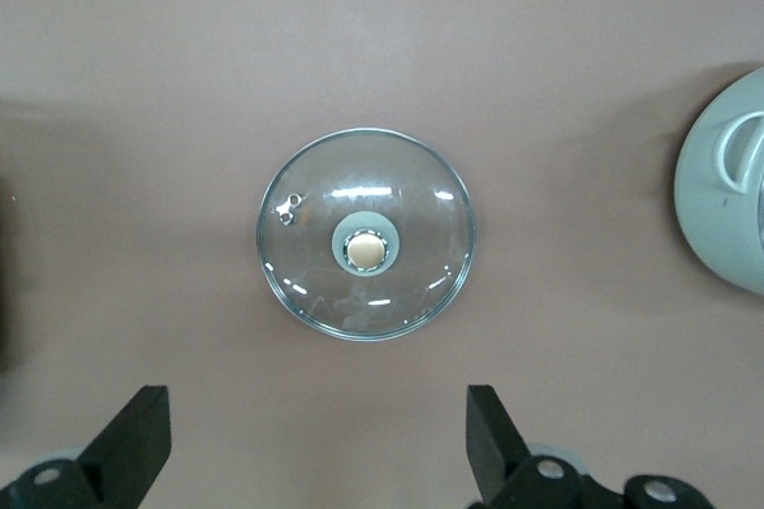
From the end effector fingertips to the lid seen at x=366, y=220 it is thirty-six centimetres.
